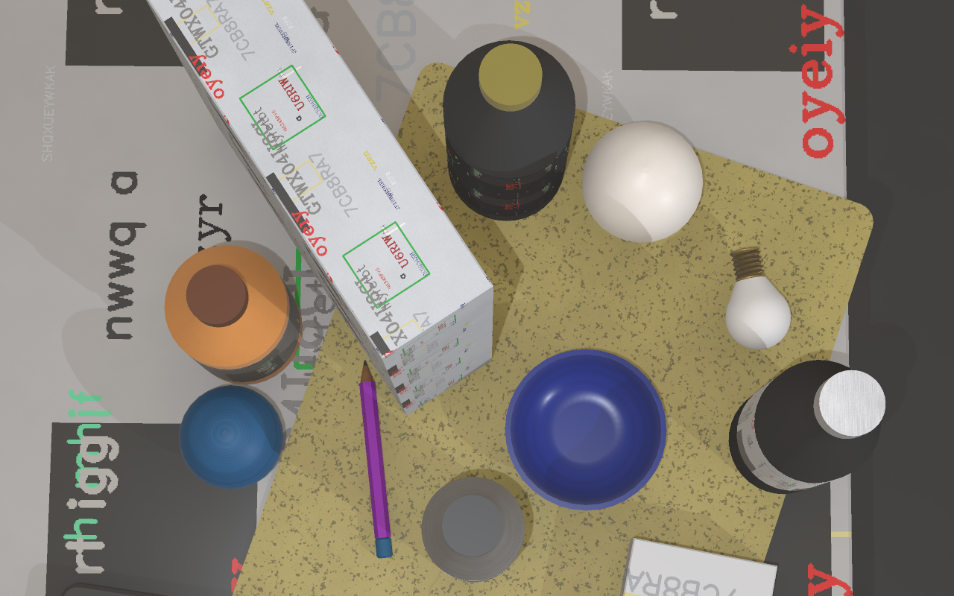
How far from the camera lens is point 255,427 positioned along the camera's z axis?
3.763 feet

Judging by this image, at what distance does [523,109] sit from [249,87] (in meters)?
0.16

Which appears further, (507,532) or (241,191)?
(241,191)

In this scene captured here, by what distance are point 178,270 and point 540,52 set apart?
0.22m

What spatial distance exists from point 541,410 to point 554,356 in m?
0.04

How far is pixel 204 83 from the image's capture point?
92.7 centimetres

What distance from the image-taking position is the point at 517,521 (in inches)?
42.64

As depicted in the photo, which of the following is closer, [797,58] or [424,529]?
[424,529]

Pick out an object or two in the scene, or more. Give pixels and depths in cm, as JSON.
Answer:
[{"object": "ball", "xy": [231, 437], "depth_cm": 114.2}, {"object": "bowl", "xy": [586, 430], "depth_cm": 119.2}]

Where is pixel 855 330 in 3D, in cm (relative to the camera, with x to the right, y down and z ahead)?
(35.5, 3.0, 200.7)

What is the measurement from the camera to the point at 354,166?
922 mm

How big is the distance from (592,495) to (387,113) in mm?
247

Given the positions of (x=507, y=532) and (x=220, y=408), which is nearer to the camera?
(x=507, y=532)

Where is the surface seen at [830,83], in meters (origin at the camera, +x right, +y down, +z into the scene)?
(0.203, -0.123, 1.225)

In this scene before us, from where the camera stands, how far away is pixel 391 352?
2.990 feet

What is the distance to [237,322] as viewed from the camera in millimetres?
1089

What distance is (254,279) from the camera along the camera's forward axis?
3.605ft

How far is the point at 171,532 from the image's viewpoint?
1.19m
